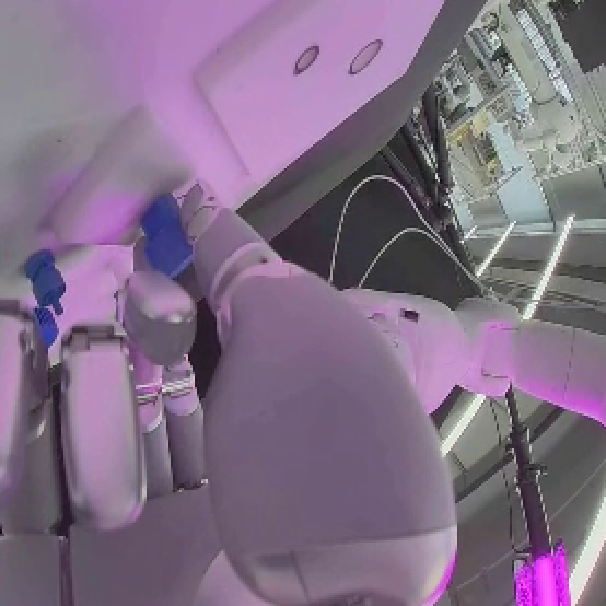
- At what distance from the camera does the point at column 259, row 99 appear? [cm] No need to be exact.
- around 11 centimeters
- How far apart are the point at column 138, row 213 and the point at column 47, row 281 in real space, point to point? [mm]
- around 46 millimeters
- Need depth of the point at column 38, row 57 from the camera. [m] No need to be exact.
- around 0.03 meters
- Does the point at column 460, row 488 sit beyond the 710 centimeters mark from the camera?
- no
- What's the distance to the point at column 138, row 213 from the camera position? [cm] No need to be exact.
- around 11 centimeters
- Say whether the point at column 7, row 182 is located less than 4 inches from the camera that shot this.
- yes
